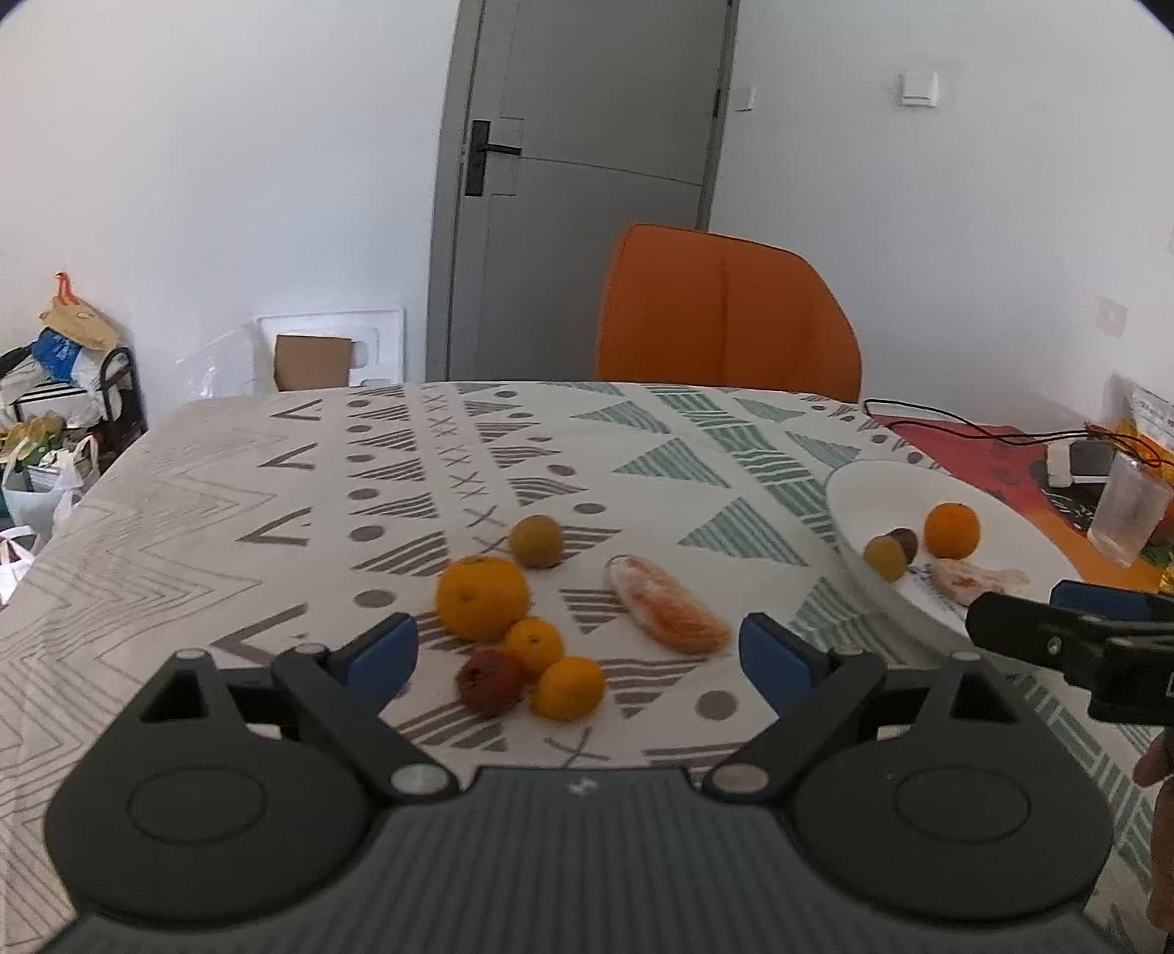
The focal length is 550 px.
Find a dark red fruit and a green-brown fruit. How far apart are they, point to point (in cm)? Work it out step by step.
Dark red fruit: pixel (491, 684), depth ≈ 18.4 cm
Green-brown fruit: pixel (536, 538), depth ≈ 26.3 cm
Gap in the image plane ≈ 4.7 cm
Depth gap = 26.3 − 18.4 = 7.9 cm
Distance = √(gap in the image plane² + depth gap²) = √(4.7² + 7.9²) = 9.2 cm
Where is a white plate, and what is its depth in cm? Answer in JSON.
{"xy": [874, 498], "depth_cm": 33.2}
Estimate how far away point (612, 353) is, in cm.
68.8
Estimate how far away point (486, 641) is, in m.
0.218
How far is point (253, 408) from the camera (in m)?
0.391
